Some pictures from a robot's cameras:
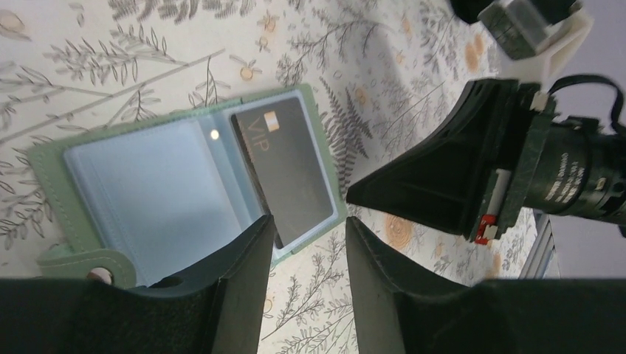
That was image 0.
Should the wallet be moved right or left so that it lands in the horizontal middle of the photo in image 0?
right
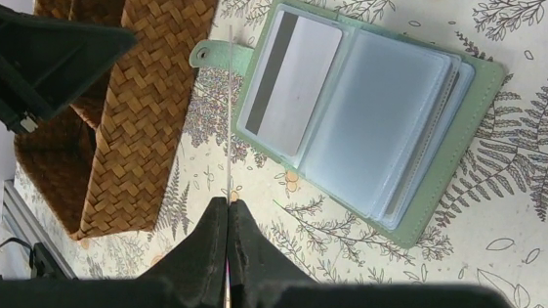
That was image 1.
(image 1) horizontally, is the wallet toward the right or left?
right
